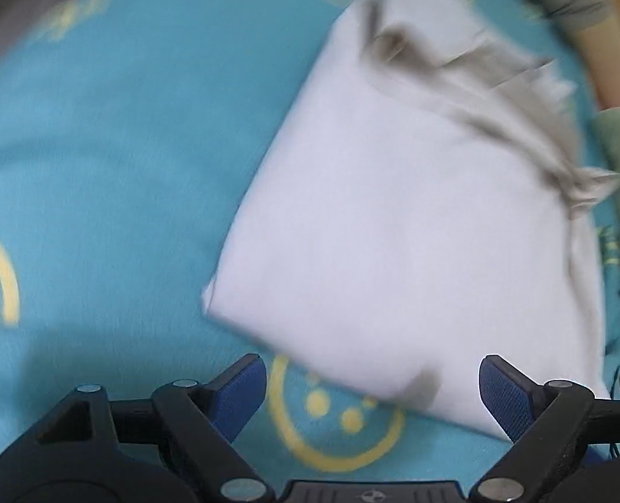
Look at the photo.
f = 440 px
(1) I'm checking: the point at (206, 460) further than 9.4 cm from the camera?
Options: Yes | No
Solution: No
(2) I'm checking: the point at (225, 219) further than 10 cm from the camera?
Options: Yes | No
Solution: Yes
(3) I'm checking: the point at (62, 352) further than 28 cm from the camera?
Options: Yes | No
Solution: No
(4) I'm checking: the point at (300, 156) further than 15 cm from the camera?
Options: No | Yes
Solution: Yes
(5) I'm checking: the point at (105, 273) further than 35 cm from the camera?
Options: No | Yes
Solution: No
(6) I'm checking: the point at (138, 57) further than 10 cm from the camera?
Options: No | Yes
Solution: Yes
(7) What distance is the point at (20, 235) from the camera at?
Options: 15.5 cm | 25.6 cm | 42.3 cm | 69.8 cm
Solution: 15.5 cm
